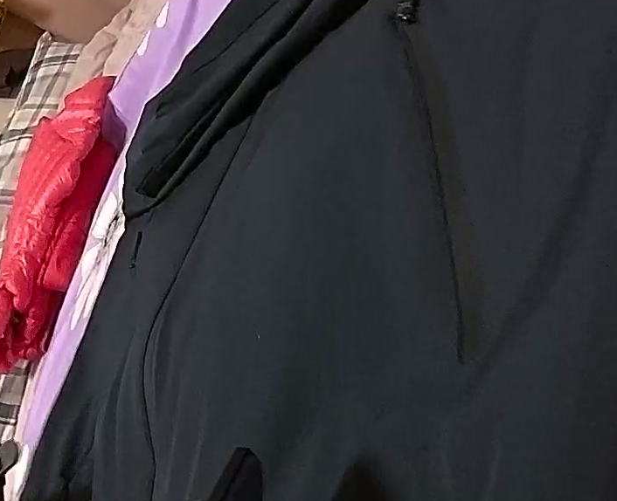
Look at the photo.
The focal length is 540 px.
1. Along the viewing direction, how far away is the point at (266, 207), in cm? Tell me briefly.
I'd say 24 cm.
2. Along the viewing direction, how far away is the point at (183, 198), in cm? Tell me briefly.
I'd say 42 cm.
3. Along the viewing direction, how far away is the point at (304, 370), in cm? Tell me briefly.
I'd say 17 cm.
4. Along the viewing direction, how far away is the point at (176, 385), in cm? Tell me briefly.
I'd say 24 cm.
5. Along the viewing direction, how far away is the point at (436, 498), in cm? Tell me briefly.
I'd say 11 cm.
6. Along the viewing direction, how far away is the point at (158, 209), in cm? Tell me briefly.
I'd say 48 cm.
